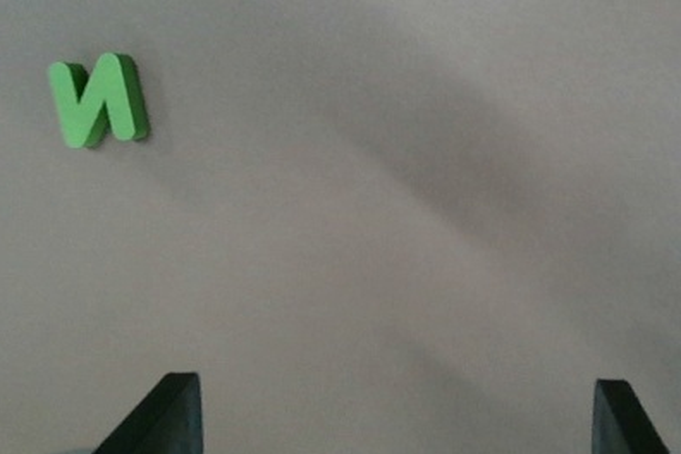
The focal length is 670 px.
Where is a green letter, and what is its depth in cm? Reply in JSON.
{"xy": [100, 100], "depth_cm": 24.3}
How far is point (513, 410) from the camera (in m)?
0.246
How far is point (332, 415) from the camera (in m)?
0.259
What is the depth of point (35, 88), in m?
0.255
